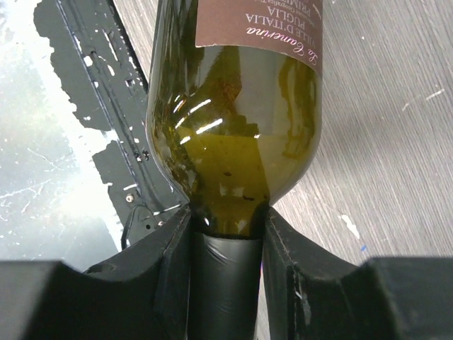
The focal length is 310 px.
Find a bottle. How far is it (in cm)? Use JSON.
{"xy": [233, 122], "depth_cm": 10.2}
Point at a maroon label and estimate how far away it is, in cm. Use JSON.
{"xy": [275, 25], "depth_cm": 10.2}
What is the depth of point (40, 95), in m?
0.392
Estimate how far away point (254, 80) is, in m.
0.100
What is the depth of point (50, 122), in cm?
39.5
